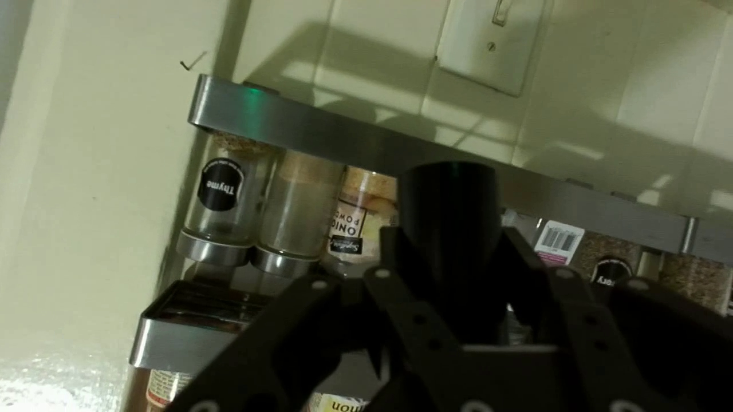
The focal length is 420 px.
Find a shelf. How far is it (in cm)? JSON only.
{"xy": [320, 130], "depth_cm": 21.4}
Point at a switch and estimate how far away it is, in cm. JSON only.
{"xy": [492, 40], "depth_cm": 32.0}
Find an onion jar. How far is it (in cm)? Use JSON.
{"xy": [358, 222], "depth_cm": 26.1}
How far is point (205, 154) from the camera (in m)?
0.247
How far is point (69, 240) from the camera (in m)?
0.252
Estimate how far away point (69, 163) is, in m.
0.249
